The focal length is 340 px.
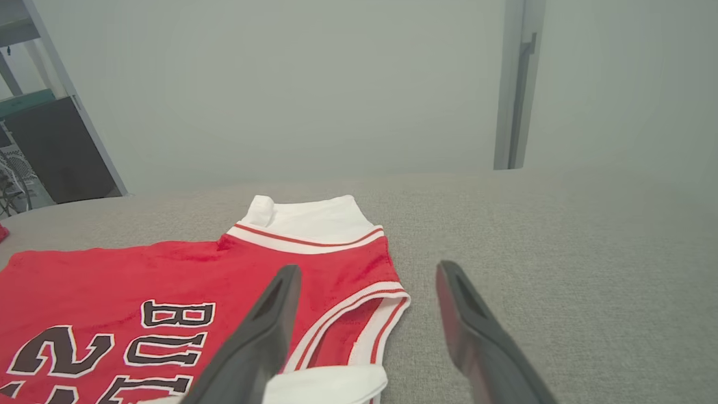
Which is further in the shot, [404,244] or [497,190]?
[497,190]

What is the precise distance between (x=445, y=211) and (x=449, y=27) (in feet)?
1.468

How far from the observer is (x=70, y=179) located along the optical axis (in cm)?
120.8

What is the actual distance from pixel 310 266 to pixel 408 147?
0.527m

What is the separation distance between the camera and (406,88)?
703mm

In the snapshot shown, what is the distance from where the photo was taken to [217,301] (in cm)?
26.8

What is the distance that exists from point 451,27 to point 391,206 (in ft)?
1.454

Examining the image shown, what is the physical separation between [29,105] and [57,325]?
124.3cm

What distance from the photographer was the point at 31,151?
1090 millimetres

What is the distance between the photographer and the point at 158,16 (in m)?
0.687

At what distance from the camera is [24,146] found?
1073 millimetres

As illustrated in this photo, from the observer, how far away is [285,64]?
2.327 ft

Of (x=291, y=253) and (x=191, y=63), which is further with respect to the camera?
(x=191, y=63)

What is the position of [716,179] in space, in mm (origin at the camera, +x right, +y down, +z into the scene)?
(765, -49, 690)

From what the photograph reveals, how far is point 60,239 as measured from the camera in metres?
0.438

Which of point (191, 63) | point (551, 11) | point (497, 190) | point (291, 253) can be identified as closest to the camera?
point (291, 253)

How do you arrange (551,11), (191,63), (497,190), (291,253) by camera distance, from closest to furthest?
(291,253), (497,190), (551,11), (191,63)

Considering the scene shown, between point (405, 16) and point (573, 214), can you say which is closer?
point (573, 214)

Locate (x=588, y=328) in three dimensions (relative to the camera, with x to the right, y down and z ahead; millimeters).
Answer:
(150, 82, 214)

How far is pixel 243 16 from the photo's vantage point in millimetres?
672

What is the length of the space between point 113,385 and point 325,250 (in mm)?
175

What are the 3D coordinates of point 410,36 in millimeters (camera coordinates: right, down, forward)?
(99, -316, 659)

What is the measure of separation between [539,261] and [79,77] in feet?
3.239
